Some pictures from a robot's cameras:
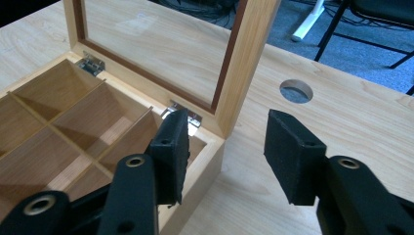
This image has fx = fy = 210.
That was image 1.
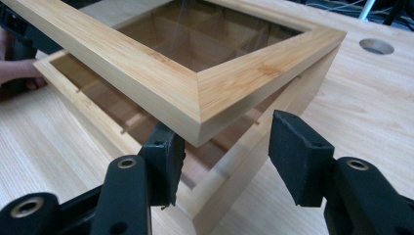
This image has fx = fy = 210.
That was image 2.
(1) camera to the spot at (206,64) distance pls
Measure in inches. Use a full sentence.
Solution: The camera is separated from the spot at (206,64) by 10.5 inches.
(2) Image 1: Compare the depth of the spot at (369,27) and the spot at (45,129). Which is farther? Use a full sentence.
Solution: In terms of distance to the camera, between the spot at (369,27) and the spot at (45,129) the larger belongs to the spot at (369,27).
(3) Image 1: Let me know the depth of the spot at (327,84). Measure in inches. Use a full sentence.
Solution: The spot at (327,84) is at a depth of 13.0 inches.
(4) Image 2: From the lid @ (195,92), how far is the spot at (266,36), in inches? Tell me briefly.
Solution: Straight-line distance, the lid @ (195,92) to the spot at (266,36): 8.2 inches.
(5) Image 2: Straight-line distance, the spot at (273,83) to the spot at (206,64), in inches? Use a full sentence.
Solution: The segment joining the spot at (273,83) and the spot at (206,64) has a length of 6.4 inches.
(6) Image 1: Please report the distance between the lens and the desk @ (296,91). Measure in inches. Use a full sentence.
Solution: From where the picture was taken, the desk @ (296,91) is about 13.5 inches away.
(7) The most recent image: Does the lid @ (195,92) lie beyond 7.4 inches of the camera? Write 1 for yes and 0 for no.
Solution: 0
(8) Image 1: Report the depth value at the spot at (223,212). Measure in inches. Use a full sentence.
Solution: The spot at (223,212) has a depth from the camera of 8.8 inches.
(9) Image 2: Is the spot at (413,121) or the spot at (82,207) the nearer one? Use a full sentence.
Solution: Looking at the spot at (413,121) and the spot at (82,207), what sits nearer the lens is the spot at (82,207).
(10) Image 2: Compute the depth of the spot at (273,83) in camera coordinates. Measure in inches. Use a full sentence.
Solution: Measured from the camera, the spot at (273,83) is 4.6 inches away.
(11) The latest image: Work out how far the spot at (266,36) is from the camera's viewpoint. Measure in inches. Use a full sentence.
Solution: The spot at (266,36) appears at a camera distance of 10.2 inches.
